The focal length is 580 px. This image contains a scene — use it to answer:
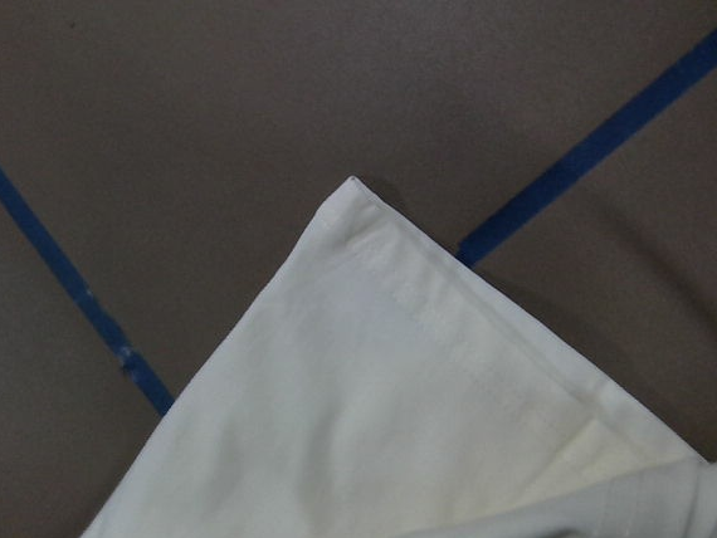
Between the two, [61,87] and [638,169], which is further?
[61,87]

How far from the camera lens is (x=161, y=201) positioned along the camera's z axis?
245 millimetres

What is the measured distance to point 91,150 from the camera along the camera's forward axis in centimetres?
25.3

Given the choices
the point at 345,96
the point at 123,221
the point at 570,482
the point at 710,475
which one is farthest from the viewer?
the point at 123,221

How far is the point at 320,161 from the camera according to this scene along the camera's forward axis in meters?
0.23

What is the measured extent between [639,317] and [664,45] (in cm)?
9.3

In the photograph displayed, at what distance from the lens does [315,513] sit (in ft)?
0.72

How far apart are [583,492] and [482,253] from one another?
8.6cm

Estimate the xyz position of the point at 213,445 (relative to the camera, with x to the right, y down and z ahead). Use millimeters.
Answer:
(-58, 70, 230)

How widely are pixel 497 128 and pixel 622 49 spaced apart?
0.05m

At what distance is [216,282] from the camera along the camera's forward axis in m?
0.24

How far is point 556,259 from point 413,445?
0.09 meters

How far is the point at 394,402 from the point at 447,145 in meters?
0.10

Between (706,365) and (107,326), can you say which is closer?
(706,365)

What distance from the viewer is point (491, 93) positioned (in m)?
0.21

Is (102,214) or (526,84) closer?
(526,84)

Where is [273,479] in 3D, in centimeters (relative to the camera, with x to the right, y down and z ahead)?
(-3.3, 8.2, 22.4)

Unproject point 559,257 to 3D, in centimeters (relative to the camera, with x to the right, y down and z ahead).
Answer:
(7.2, -0.4, 20.8)

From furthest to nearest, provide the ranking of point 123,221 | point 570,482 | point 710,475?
point 123,221, point 570,482, point 710,475

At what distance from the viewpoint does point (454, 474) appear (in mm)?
209

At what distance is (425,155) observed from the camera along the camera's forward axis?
0.22 metres

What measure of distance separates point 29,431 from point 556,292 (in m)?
0.23

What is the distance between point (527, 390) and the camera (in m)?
0.21
